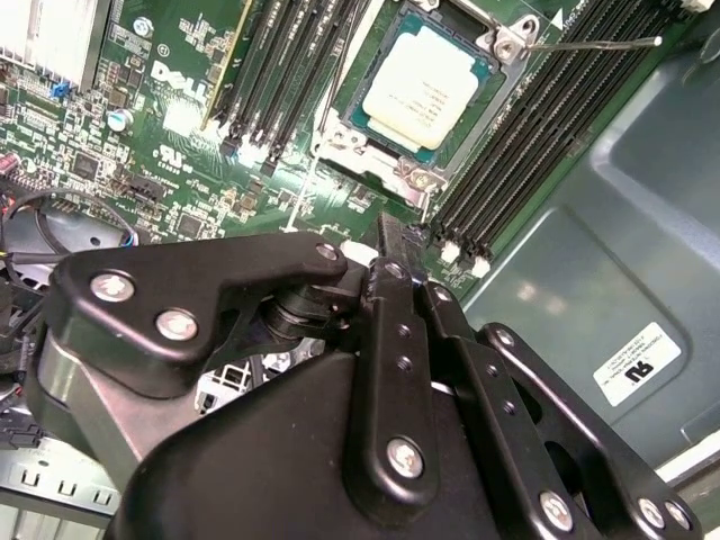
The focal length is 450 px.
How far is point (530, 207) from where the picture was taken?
0.24m

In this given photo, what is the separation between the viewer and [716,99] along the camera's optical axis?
17.6cm

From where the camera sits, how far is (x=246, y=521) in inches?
2.02

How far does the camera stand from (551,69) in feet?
0.67

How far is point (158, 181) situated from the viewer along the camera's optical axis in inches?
9.18

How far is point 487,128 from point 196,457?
206 millimetres

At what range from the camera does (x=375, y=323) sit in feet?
0.30

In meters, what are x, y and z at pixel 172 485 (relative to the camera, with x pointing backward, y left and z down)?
(-0.051, 0.021, 0.025)

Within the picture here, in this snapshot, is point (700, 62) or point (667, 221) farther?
point (700, 62)

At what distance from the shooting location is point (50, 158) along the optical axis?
22.6cm

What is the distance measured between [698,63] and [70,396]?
252mm

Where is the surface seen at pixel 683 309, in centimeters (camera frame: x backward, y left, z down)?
(-14.8, -10.9, 1.4)

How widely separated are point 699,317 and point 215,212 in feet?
0.72

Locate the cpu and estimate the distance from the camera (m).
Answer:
(425, 89), 0.202 m

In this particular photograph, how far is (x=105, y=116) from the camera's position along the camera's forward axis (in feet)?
0.70

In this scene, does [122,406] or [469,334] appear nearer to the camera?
[122,406]

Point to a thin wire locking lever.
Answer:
(585,46)

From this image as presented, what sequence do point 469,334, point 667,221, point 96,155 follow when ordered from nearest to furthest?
point 469,334, point 667,221, point 96,155

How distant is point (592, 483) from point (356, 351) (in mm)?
55
